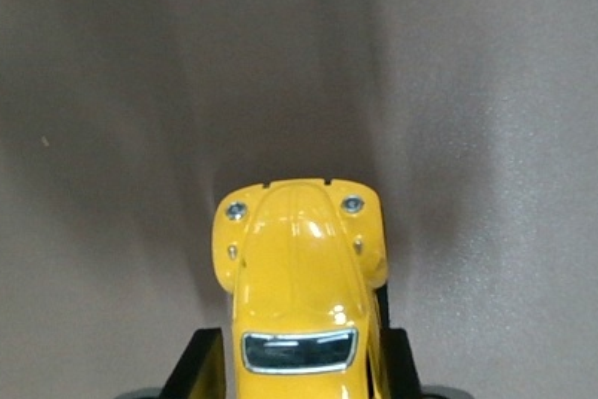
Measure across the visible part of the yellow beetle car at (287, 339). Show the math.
Actual span ≈ 3.5 cm
Endpoints: (234, 341), (378, 338)
Span in pixels = √((378 - 234)² + (341 - 338)²) = 144 px
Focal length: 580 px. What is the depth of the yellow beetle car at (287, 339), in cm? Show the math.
Depth = focal length × actual span / span in pixels = 580 × 3.5 / 144 = 14.1 cm
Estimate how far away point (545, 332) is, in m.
0.168
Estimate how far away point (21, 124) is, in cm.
16.4
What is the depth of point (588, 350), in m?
0.168
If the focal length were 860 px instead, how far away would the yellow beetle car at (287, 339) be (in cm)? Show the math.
Depth = focal length × actual span / span in pixels = 860 × 3.5 / 144 = 20.9 cm
